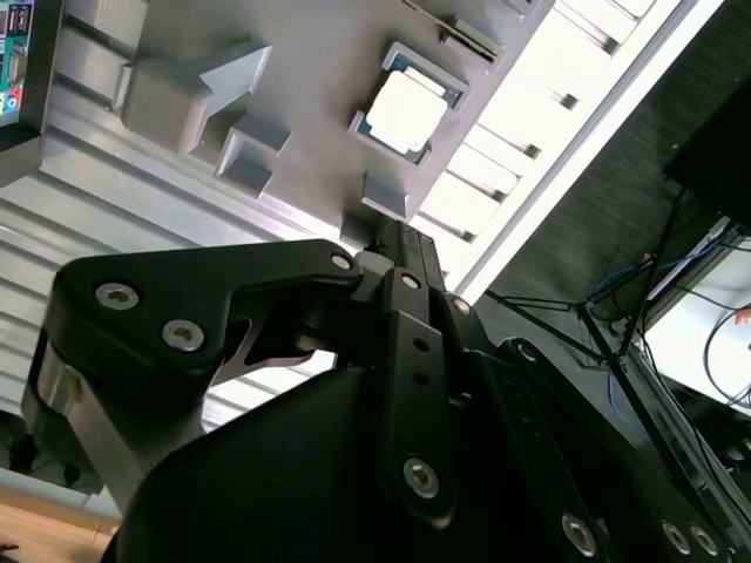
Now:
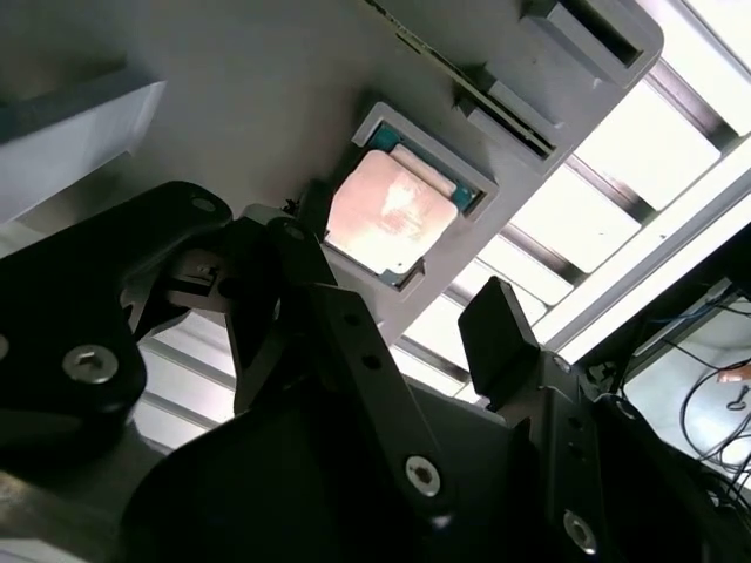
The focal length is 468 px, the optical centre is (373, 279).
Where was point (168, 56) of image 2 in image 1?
[273, 29]
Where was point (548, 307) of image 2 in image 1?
[518, 177]
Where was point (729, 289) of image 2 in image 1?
[728, 225]
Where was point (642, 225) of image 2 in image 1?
[570, 110]
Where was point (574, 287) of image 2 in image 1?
[533, 160]
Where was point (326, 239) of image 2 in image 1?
[370, 132]
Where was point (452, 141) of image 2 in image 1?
[441, 64]
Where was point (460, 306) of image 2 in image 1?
[459, 181]
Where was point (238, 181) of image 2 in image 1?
[314, 103]
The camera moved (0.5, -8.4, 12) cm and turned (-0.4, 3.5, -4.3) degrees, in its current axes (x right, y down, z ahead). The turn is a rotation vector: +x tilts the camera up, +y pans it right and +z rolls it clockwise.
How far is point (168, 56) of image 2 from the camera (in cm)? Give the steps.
Same point in image 1: (273, 29)
Lens distortion: small
Corrected for the turn = (273, 29) rotated by (0.4, -3.5, 4.3) degrees = (262, 13)
Parallax in x = 262 − 168 = 94 px
Pixels from centre = 262 − 373 = -111 px
Depth = (focal length × move right − pixels from centre × move ahead) ÷ parallax = (468 × 0.5 − (-111) × 12) ÷ 94 = (234 − (-1332)) ÷ 94 = 1566 ÷ 94 = 16.7 cm
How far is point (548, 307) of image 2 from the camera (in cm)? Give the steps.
Same point in image 1: (518, 177)
Lens distortion: small
Corrected for the turn = (518, 177) rotated by (0.4, -3.5, 4.3) degrees = (495, 185)
Parallax in y = 185 − 307 = -122 px
Pixels from centre = 185 − 279 = -94 px
Depth = (focal length × move down − pixels from centre × move ahead) ÷ parallax = (468 × (-8.4) − (-94) × 12) ÷ (-122) = (-3931.2 − (-1128)) ÷ (-122) = -2803.2 ÷ (-122) = 23.0 cm
